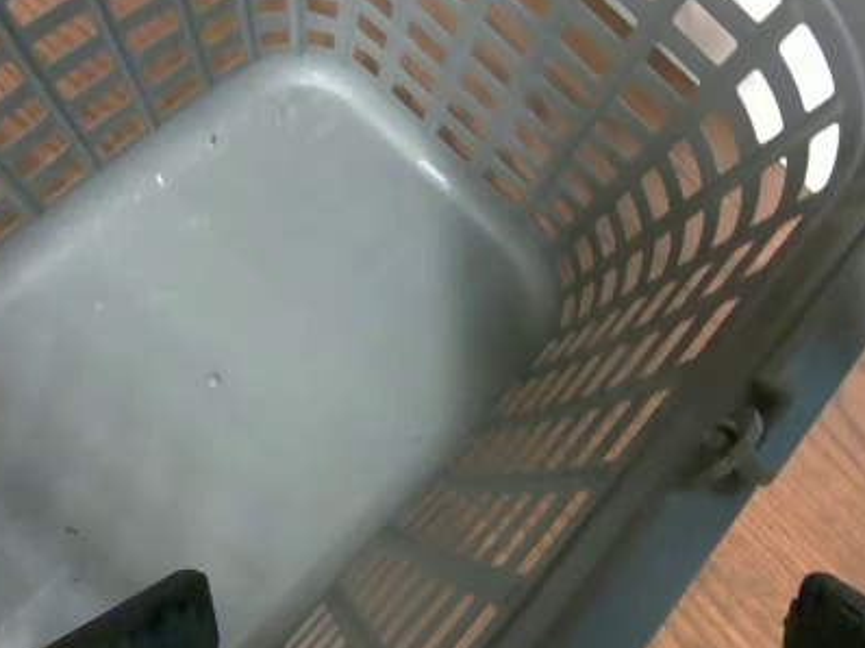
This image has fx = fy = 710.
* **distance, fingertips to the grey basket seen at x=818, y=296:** 10.0 cm
